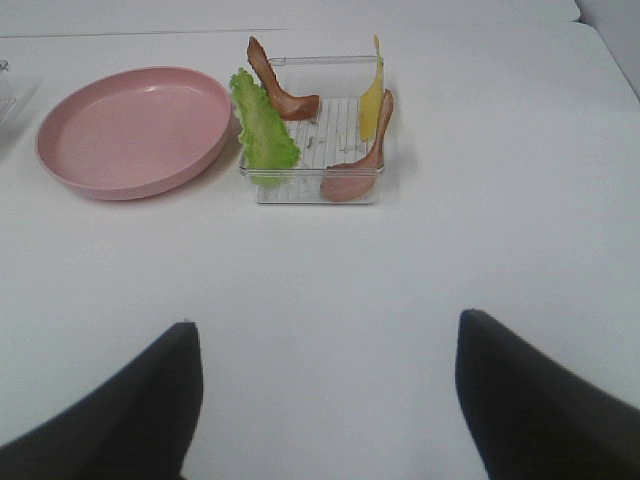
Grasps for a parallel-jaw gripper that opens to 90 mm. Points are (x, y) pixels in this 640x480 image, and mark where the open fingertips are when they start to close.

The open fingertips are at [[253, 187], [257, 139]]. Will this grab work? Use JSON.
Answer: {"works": false, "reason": "finger_hits_object"}

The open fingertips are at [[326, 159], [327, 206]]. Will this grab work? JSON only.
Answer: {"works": true}

